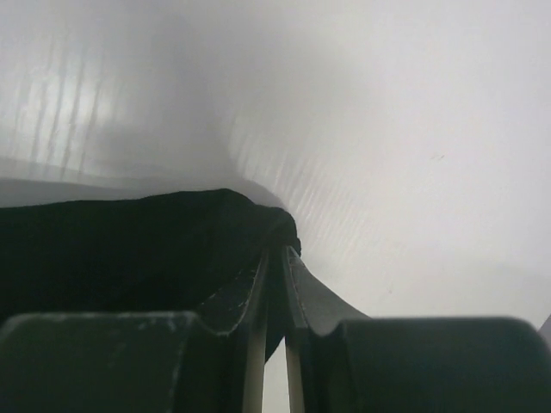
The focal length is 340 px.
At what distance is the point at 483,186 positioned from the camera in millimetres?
195

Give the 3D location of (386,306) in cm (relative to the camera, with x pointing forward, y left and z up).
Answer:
(20.5, -6.7, -6.1)

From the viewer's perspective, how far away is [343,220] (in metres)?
0.17

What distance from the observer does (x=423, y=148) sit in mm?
166

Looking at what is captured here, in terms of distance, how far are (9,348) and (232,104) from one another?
0.349ft

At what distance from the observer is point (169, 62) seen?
112 mm

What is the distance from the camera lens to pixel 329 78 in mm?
134

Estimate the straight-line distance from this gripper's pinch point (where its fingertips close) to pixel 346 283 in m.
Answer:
0.06

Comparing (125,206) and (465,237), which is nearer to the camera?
(125,206)

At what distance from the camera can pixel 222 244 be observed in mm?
147

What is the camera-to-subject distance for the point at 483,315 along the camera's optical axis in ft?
0.83

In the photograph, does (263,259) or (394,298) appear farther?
(394,298)

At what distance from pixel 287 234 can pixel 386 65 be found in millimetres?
84

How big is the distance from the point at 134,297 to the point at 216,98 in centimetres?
9.2

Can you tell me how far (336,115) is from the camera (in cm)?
14.1

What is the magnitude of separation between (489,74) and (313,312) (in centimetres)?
15.9

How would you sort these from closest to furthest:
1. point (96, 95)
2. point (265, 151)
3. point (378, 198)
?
point (96, 95), point (265, 151), point (378, 198)

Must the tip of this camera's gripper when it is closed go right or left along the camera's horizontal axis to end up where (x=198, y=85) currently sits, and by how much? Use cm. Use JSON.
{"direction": "left", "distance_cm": 2.6}

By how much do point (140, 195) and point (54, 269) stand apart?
1.79 inches

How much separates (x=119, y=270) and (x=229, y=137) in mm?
71

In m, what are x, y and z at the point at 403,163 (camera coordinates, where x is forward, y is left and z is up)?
(0.164, -0.062, 0.022)

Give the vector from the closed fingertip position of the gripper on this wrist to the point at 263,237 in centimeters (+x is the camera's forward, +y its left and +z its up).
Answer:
(0.1, 0.4, 0.4)

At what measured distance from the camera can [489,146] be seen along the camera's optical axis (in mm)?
184

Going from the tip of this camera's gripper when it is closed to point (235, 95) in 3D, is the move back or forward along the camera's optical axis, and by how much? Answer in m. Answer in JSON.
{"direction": "back", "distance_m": 0.026}

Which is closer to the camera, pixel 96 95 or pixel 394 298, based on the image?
pixel 96 95

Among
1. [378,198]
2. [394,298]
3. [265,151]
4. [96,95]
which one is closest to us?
[96,95]

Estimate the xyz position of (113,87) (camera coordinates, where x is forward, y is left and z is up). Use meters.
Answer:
(0.109, 0.053, 0.039)
